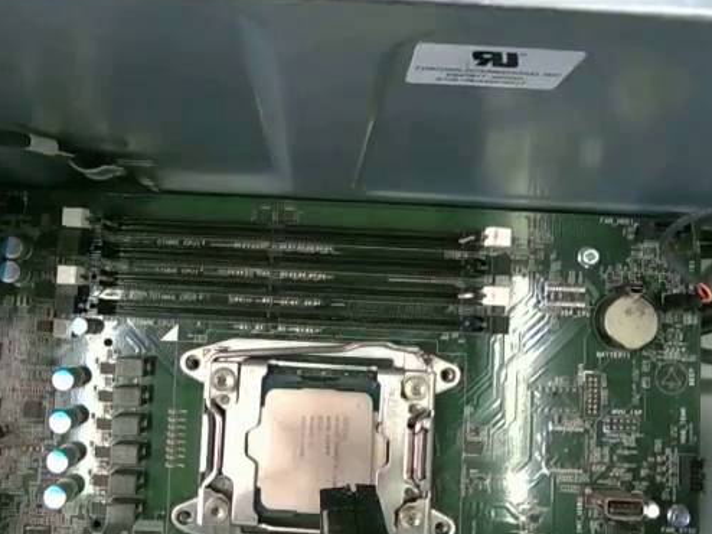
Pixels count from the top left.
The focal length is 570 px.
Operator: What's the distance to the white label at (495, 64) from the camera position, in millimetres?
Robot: 105 mm
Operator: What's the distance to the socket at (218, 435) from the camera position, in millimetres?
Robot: 205 mm
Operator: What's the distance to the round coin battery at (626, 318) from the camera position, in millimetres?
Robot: 208 mm
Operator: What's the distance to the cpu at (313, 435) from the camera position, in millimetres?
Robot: 202 mm
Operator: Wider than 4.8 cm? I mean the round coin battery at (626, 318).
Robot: no
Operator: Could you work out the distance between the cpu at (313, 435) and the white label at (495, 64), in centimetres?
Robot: 13.8 cm
